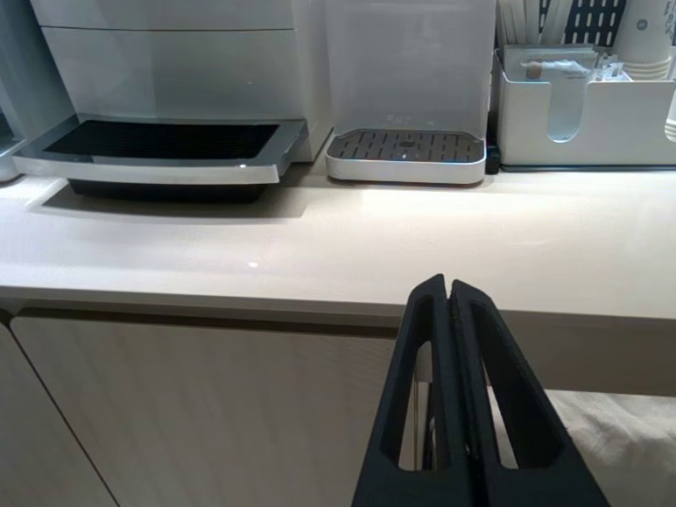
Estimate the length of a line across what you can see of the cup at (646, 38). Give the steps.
True span: about 6.4 cm
Edges: (616, 35), (671, 41)
Apparent span = sqrt((671 - 616)^2 + (41 - 35)^2) = 55 px
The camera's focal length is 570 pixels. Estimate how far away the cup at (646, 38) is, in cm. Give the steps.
Depth = focal length * true span / apparent span = 570 * 6.4 / 55 = 66.3 cm
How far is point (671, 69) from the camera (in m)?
0.660
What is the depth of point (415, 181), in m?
0.672
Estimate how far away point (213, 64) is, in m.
0.642
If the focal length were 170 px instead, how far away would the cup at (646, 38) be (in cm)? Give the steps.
Depth = focal length * true span / apparent span = 170 * 6.4 / 55 = 19.8 cm
